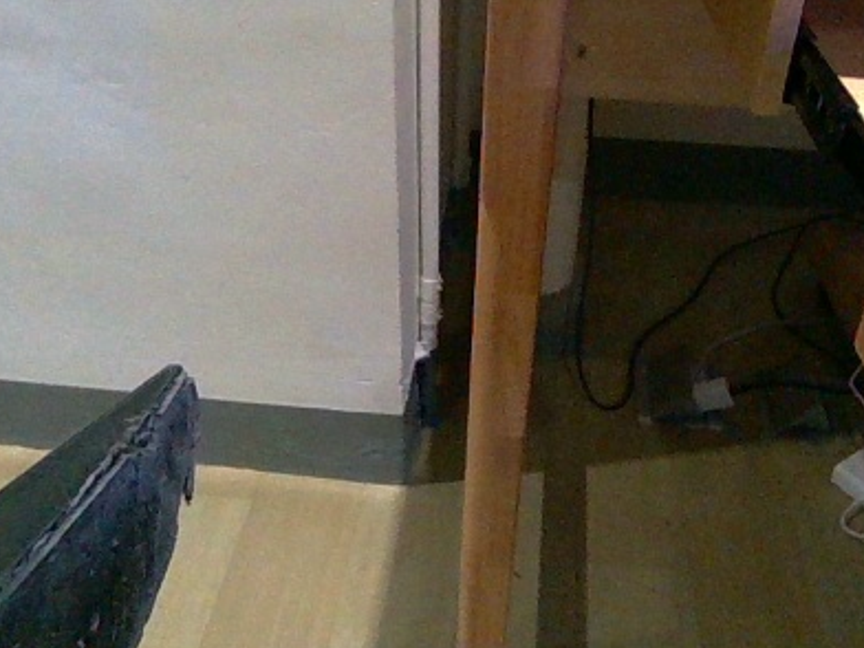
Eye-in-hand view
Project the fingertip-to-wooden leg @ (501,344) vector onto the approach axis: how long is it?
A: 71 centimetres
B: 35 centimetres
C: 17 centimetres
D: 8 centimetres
B
